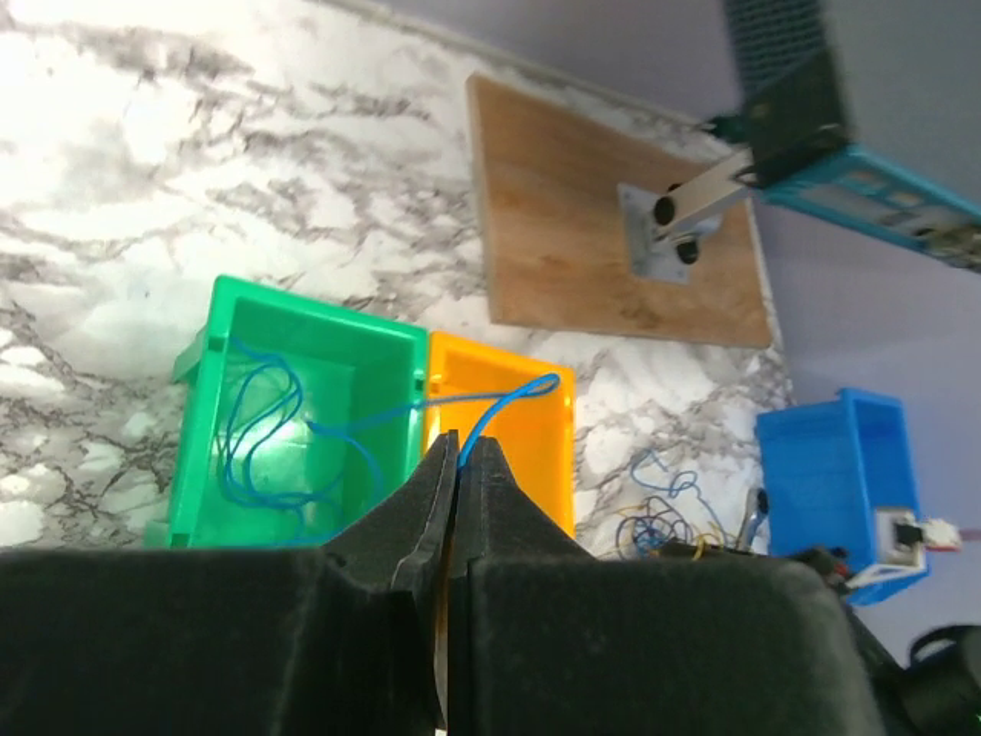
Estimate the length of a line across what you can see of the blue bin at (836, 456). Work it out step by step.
Physical size: about 17.8 cm
Edges: (767, 489), (912, 472)
Size in pixels = sqrt((912 - 767)^2 + (489 - 472)^2) = 146 px
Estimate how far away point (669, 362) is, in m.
0.63
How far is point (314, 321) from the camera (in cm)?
31.5
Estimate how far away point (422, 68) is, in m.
0.50
